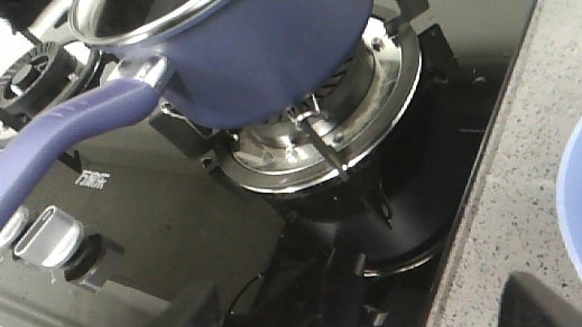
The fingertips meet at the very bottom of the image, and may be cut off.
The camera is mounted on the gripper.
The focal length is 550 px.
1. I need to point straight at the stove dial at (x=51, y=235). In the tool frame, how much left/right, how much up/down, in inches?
Left: 9.6 in and down: 5.2 in
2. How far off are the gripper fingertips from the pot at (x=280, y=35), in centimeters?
20.7 cm
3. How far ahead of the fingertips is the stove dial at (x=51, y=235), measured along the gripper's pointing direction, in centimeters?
29.6 cm
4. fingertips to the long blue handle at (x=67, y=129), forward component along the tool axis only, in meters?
0.150 m
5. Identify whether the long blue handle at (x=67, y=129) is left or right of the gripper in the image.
Left
